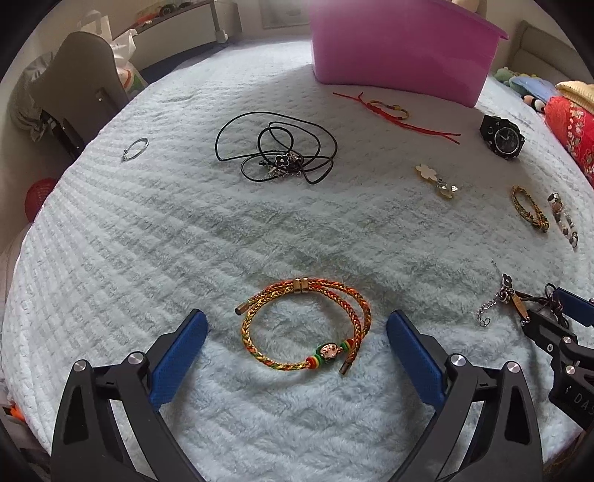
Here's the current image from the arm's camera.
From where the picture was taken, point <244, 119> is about 0.222 m away.
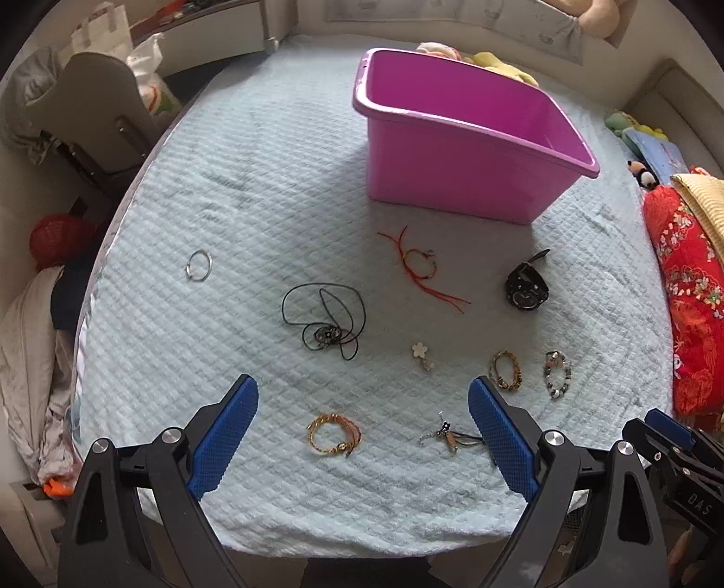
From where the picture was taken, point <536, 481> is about 0.056 m away.
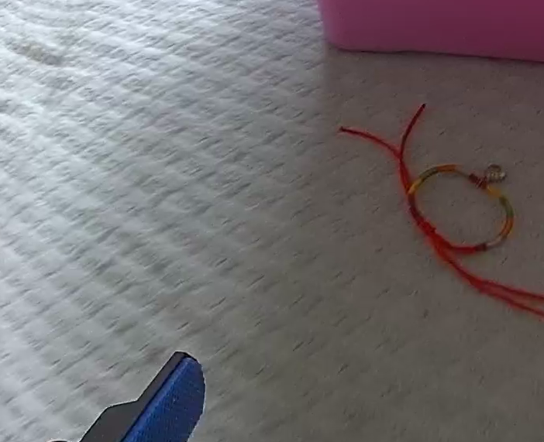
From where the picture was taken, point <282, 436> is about 0.187 m away.
